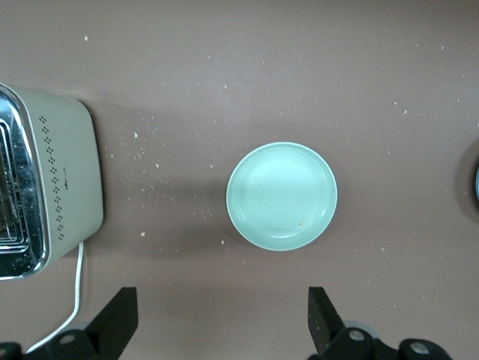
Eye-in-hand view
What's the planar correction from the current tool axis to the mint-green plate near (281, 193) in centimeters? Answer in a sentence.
You point straight at the mint-green plate after moving 8.3 cm to the right and 1.2 cm up.
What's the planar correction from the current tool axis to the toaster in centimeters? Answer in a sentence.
You point straight at the toaster after moving 23.7 cm to the left and 4.8 cm up.
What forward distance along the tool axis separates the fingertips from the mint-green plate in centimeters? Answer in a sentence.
To be level with the mint-green plate, the gripper must still advance 37.3 cm.
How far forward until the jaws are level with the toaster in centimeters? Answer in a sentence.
Counting only the direction the gripper points, the toaster is ahead of the jaw tips by 21.2 cm.
